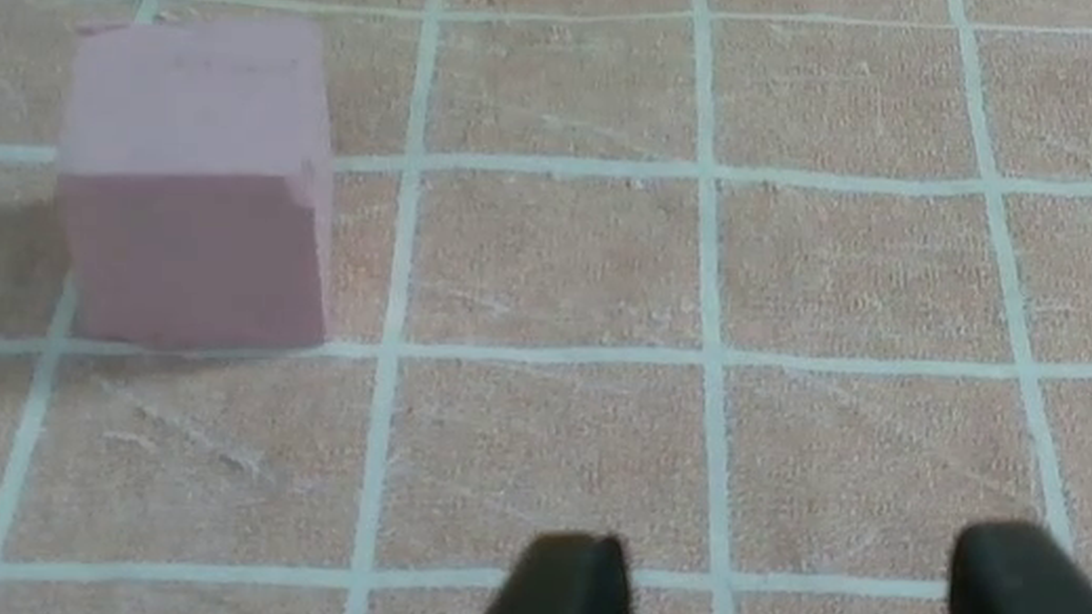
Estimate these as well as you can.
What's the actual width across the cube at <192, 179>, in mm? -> Measured across, the cube at <192, 179> comes to 35 mm.
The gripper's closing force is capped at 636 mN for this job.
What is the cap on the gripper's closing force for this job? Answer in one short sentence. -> The closing force is capped at 636 mN.
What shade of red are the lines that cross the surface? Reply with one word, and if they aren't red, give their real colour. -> Turquoise
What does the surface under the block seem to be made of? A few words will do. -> Woven fabric, it seems
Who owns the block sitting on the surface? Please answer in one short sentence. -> I can't tell from the photo who owns it.
